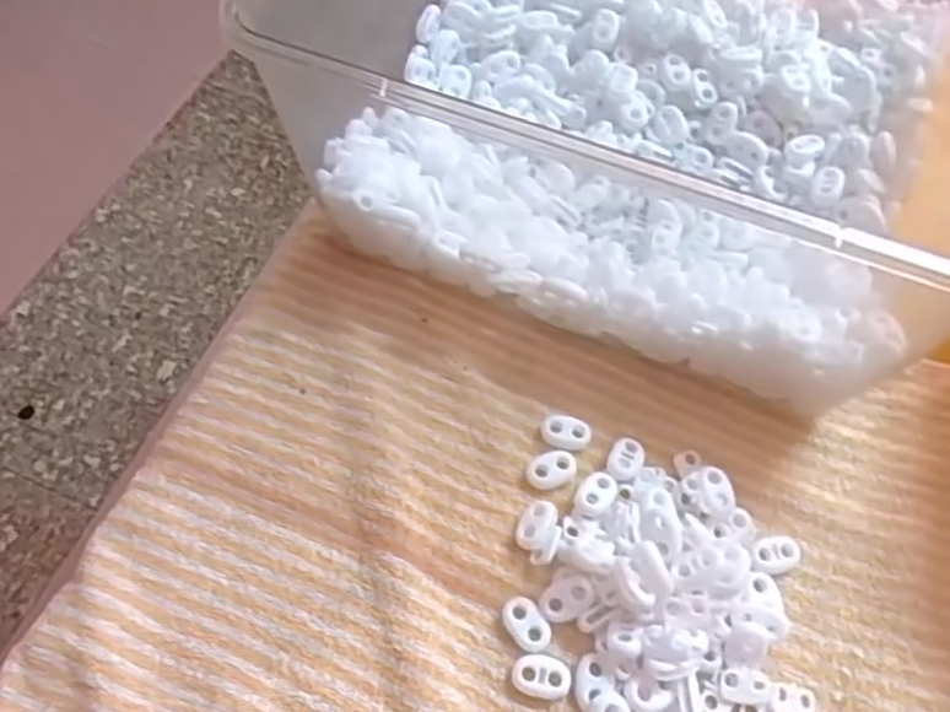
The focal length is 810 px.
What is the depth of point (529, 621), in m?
0.32
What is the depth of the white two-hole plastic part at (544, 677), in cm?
31.3
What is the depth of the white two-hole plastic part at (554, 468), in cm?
35.5
